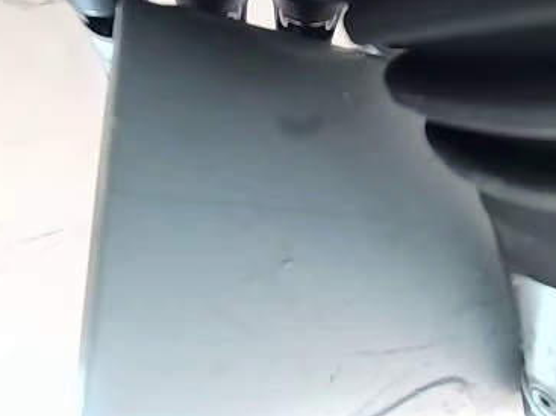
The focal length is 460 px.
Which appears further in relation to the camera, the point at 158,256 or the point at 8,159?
the point at 8,159

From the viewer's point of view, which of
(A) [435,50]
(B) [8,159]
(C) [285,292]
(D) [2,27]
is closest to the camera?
(A) [435,50]

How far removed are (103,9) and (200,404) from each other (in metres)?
0.07

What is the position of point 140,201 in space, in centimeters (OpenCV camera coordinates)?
(-2.2, -0.1, 7.8)

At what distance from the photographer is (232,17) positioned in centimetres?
8.9

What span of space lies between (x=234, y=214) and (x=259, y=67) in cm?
2.8

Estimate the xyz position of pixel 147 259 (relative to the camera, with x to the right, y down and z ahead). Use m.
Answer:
(-0.020, 0.008, 0.077)

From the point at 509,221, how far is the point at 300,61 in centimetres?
4.8

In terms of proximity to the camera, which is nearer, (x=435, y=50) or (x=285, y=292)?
(x=435, y=50)

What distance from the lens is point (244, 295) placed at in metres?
0.08

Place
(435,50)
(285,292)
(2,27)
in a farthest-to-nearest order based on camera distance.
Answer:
(2,27)
(285,292)
(435,50)

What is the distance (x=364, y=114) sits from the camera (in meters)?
0.08

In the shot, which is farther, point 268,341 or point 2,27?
point 2,27

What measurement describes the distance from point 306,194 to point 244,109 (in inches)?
0.74

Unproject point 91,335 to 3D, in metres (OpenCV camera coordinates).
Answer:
(-0.028, 0.019, 0.077)

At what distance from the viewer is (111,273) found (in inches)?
3.04

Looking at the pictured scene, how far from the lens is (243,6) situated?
0.10 meters

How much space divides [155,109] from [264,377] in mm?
49

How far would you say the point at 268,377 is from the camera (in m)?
0.08

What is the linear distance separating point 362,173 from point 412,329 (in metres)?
0.03

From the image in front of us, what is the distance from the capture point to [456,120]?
6.1 centimetres

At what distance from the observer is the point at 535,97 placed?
0.05 metres

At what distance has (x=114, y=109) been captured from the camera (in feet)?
0.26
